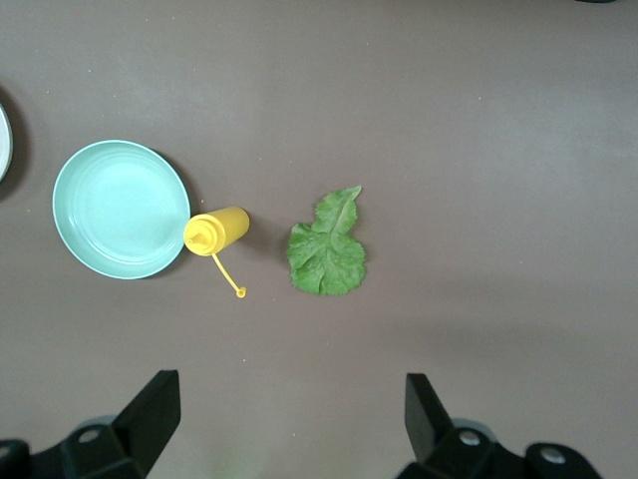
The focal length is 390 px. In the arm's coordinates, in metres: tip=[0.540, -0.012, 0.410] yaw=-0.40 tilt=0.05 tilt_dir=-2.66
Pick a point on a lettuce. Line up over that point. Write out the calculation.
Lettuce: pixel (328, 249)
Where the gripper would land: (319, 240)
Offset right in the picture ≈ 0.013 m
Offset up in the picture ≈ -0.014 m
Picture right, in the arm's axes = (cos(yaw), sin(yaw)) = (cos(-0.40), sin(-0.40)) = (0.921, -0.389)
Picture up, in the arm's axes = (-sin(yaw), cos(yaw)) = (0.389, 0.921)
Move = offset right × picture right + offset up × picture up = 0.013 × (0.921, -0.389) + (-0.014) × (0.389, 0.921) = (0.007, -0.018) m
New position = tip + move = (0.540, -0.012) + (0.007, -0.018) = (0.547, -0.030) m
Distance to move = √(0.007² + (-0.018)²) = 0.019 m
Lined up before the move (within 0.02 m)? 0.019 < 0.02, so yes
